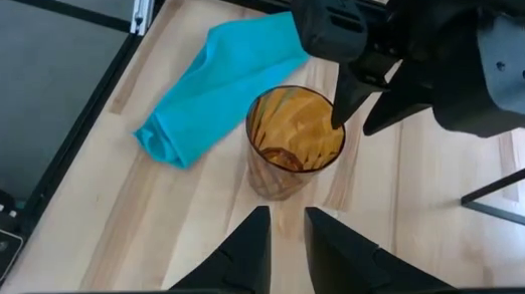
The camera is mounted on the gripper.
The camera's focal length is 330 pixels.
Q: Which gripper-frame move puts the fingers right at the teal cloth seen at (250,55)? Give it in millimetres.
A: 29 millimetres to the left, 43 millimetres up and 366 millimetres forward
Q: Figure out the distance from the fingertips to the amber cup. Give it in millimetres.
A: Roughly 256 millimetres
